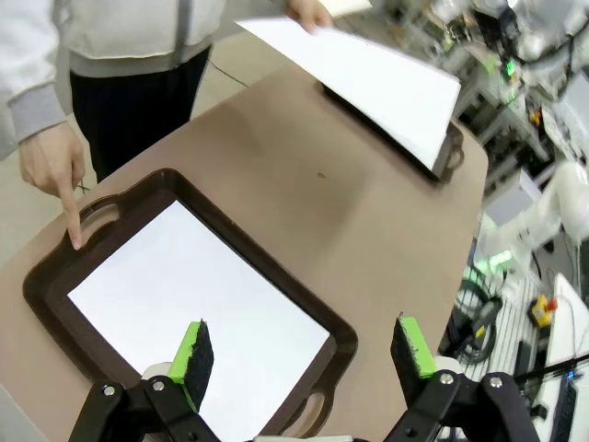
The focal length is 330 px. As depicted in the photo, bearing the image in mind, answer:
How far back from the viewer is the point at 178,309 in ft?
1.323

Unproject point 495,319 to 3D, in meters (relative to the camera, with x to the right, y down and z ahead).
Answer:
(0.574, 0.268, 0.797)

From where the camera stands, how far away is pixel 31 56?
0.272 m

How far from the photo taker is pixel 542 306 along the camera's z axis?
0.850 metres

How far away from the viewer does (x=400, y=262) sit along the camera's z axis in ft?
1.915

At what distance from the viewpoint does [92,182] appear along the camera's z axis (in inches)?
53.09

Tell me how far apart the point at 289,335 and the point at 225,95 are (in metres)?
1.788

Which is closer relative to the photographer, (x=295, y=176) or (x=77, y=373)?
(x=77, y=373)

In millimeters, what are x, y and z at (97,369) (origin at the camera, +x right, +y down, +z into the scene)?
(-237, 176, 328)

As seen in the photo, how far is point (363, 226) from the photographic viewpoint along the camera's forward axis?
1.935 feet

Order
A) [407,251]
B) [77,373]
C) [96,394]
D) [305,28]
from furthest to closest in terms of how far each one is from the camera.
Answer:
[407,251] → [305,28] → [77,373] → [96,394]

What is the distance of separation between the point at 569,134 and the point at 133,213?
262.3 centimetres

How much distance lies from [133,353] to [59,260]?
15.6cm

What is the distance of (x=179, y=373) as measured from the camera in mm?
100

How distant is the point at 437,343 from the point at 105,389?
57.0 cm

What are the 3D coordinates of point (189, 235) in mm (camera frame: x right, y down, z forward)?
(-147, 15, 458)

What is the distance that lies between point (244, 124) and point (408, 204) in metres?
0.366

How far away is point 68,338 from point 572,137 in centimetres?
273.3

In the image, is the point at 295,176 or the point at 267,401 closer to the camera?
the point at 267,401

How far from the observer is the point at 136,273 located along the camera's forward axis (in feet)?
1.327

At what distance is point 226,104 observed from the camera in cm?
61.3

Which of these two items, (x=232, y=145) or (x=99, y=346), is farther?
(x=232, y=145)

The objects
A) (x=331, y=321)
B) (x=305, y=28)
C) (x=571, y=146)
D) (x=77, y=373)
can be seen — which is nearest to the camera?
(x=77, y=373)
